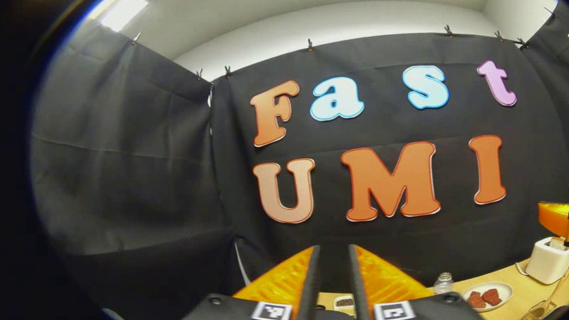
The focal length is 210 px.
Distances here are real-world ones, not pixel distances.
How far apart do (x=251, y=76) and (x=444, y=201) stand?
1.22 meters

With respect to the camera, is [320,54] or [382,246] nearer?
[382,246]

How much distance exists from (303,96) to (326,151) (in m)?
0.33

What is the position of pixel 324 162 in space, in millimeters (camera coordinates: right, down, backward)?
(156, 11, -791)

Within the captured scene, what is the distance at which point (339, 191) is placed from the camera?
745 millimetres

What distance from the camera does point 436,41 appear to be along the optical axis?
591mm

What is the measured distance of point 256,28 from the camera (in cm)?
138.2

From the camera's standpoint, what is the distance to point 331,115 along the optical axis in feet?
2.63

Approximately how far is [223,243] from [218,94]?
3.121 feet

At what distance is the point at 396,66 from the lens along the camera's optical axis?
2.250ft

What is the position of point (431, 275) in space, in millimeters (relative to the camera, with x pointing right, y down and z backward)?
(523, 515, -494)

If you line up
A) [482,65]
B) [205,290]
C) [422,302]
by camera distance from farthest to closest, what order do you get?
[205,290]
[482,65]
[422,302]

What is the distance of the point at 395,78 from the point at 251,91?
759 millimetres

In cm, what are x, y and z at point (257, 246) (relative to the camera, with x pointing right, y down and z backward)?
(-16.5, 51.4, -99.0)

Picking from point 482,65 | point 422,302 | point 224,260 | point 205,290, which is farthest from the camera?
point 224,260

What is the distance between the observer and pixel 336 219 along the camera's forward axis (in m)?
0.74

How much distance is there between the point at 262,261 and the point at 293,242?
11.53 inches

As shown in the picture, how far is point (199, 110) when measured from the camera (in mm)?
1093

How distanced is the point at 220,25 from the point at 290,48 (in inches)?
41.05

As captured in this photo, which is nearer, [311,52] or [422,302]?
[422,302]

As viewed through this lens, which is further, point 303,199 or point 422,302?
point 303,199

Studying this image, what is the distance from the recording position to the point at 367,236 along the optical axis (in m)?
0.66

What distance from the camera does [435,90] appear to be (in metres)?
0.59
